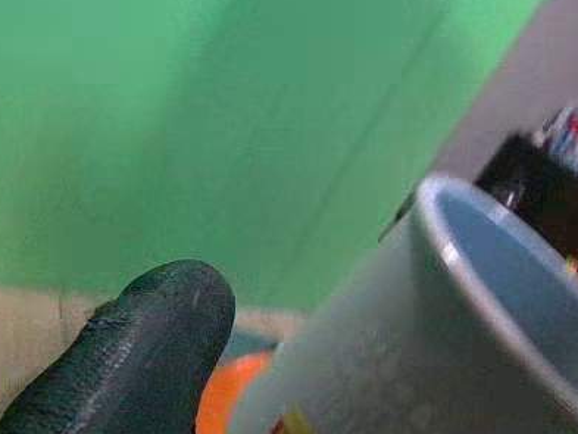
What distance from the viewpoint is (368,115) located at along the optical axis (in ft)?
1.427

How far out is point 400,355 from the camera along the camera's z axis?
11.0 cm

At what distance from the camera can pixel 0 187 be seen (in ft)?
1.126

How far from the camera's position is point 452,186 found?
14.7 centimetres

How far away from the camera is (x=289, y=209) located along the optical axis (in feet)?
1.497

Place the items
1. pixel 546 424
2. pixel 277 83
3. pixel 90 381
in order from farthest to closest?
pixel 277 83 → pixel 546 424 → pixel 90 381

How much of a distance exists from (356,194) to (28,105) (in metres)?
0.247

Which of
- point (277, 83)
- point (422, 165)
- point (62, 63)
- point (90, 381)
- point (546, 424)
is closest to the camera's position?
point (90, 381)

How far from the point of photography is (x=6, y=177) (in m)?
0.341

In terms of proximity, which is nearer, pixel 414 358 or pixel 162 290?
pixel 162 290

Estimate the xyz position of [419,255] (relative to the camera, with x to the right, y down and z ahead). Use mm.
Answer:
(25, 8, 114)

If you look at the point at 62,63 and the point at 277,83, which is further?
the point at 277,83

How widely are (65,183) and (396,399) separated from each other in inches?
11.61

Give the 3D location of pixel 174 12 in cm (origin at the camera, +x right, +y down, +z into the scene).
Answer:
(-5.9, -10.6, 32.9)

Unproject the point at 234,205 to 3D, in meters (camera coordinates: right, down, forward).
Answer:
(-0.037, -0.007, 0.430)

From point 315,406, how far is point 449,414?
0.031 metres

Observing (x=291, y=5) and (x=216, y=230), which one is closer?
(x=291, y=5)

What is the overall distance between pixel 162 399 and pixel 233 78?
313mm

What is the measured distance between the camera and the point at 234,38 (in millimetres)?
354

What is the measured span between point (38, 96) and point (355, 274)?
0.802 ft

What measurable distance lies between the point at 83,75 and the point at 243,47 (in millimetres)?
89

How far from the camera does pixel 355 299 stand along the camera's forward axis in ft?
0.420

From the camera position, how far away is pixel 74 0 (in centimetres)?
30.3
